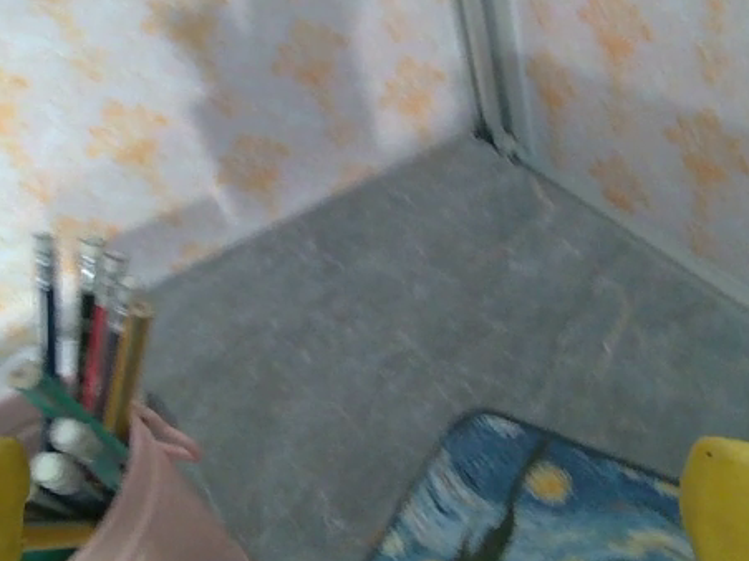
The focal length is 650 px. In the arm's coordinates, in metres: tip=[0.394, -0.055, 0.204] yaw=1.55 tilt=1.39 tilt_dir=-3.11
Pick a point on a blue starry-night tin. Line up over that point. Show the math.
Blue starry-night tin: at (564, 530)
Going straight down, the gripper lands: below the picture
Gap right in the picture ≈ 0.029 m
Gap up in the picture ≈ 0.046 m
Picture right, in the arm's axes = (cos(yaw), sin(yaw)) = (cos(1.55), sin(1.55)) = (0.021, 1.000)
Picture up, in the arm's axes = (-sin(yaw), cos(yaw)) = (-1.000, 0.021)
Move = gap right × picture right + gap up × picture up = 0.029 × (0.021, 1.000) + 0.046 × (-1.000, 0.021) = (-0.045, 0.030) m
Target = tip + move = (0.394, -0.055) + (-0.045, 0.030) = (0.349, -0.025) m
Distance to move = √((-0.045)² + 0.030²) = 0.054 m
Lined up already (within 0.02 m)? 0.054 ≥ 0.02, so no
